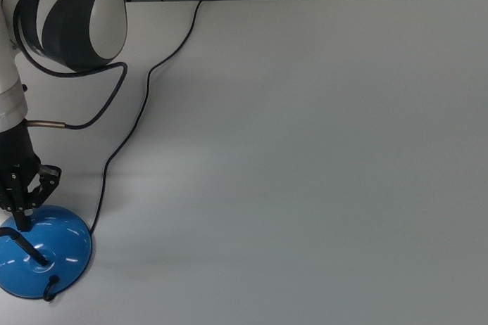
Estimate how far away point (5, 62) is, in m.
0.673
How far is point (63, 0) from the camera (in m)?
0.646
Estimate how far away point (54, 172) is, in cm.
80.3
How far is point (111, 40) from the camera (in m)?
0.677
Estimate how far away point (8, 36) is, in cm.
66.4
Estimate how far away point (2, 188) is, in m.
0.790
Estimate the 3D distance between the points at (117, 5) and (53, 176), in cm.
24.0
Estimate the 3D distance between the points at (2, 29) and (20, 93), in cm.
7.8
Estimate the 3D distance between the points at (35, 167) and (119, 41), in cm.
20.2
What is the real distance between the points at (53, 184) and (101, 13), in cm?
24.2
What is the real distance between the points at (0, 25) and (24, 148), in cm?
15.5
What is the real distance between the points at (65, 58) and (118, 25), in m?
0.067
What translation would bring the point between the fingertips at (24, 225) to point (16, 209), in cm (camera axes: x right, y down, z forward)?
0.1, -2.0, -3.1
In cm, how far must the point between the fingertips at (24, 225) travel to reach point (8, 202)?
5.5
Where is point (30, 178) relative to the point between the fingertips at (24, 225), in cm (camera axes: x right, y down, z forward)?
3.5, -5.9, -7.2
